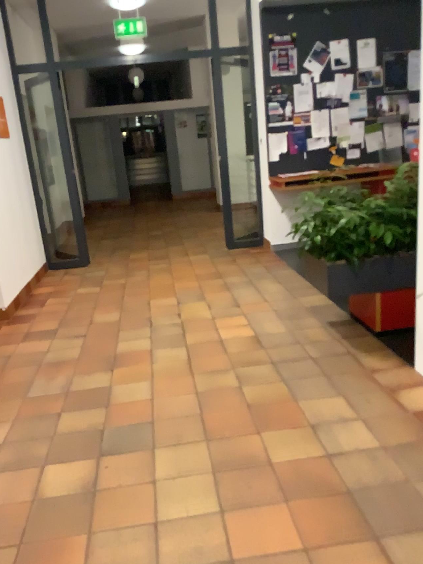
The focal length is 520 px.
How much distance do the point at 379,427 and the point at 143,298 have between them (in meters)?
2.76

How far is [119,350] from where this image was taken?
3.63 meters

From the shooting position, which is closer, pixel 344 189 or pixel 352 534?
pixel 352 534

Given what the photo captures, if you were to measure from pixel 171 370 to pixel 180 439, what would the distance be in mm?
793

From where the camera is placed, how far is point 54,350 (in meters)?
3.75

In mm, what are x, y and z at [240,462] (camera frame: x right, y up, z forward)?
(127, -792, 2274)

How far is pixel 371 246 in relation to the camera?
3272 millimetres

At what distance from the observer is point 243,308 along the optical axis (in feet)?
14.1

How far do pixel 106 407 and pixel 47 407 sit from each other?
0.36 m

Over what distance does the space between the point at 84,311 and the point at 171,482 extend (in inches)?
104

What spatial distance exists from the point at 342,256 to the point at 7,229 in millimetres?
3164

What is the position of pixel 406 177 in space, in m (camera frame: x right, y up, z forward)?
(1.22, 0.66, 3.27)

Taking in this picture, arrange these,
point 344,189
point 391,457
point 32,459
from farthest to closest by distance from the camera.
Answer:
point 344,189
point 32,459
point 391,457

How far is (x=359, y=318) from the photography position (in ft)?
12.0

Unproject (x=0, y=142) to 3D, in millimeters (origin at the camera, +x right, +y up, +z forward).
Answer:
(-1967, 1298, 4791)

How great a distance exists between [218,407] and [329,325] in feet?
4.45

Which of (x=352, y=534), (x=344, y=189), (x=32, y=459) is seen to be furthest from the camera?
(x=344, y=189)

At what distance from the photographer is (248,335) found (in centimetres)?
369

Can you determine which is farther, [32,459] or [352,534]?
[32,459]

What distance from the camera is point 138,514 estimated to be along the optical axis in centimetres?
201

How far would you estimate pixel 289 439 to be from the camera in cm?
240

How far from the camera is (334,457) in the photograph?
2.24 m
